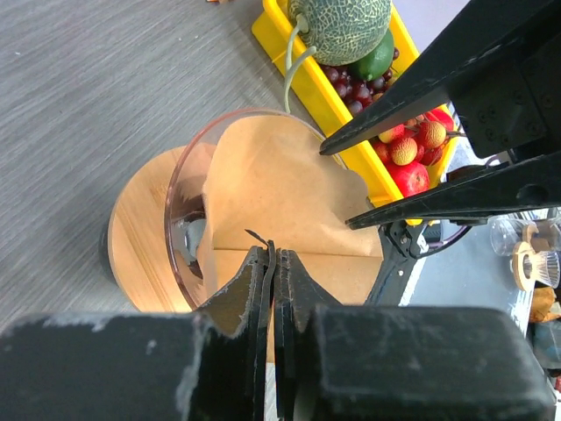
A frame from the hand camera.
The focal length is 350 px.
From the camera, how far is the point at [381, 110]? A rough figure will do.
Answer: 6in
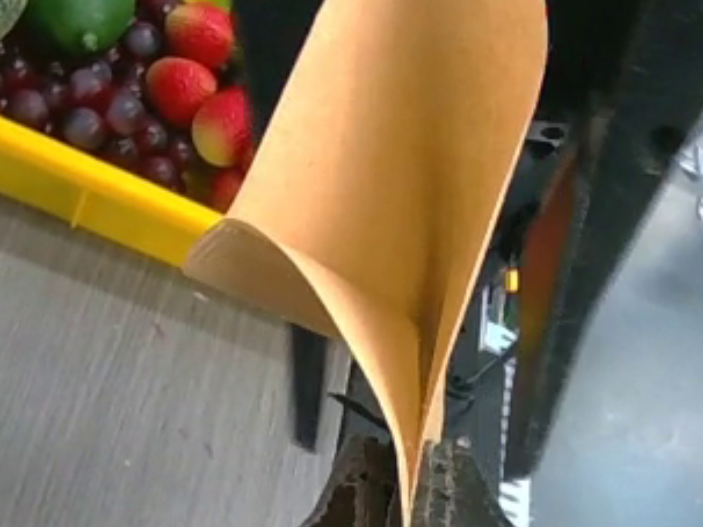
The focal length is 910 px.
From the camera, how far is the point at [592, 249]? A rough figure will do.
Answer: 7in
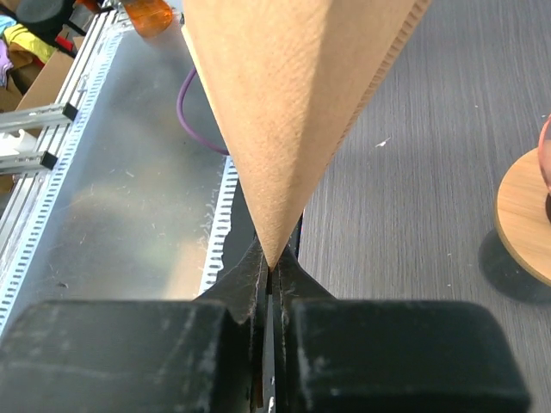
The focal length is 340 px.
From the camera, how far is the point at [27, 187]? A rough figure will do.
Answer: 26in
